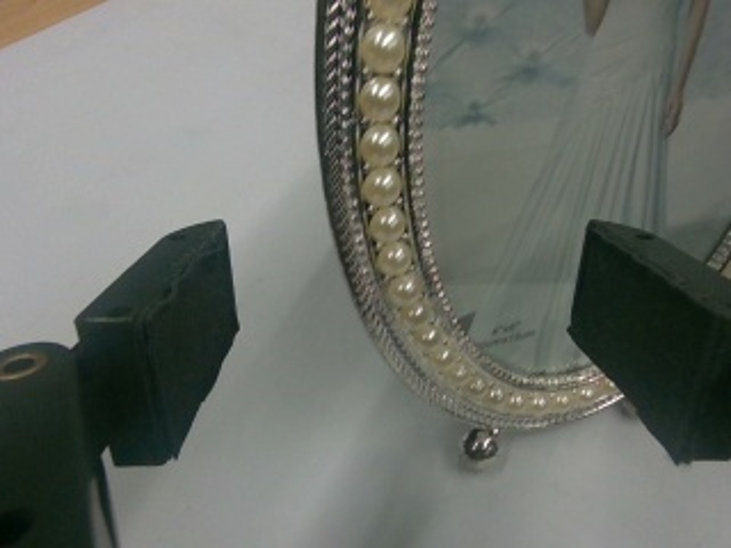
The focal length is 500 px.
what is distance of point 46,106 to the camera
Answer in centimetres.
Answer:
About 25.2 centimetres from the camera.
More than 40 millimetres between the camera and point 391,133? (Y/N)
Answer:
Y
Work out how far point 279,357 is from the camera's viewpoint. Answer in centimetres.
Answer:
Approximately 16.8 centimetres.
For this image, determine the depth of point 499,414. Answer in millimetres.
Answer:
Maybe 123 millimetres.
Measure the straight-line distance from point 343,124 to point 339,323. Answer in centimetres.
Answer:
My estimate is 10.5 centimetres.
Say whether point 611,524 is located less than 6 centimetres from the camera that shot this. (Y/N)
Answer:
N
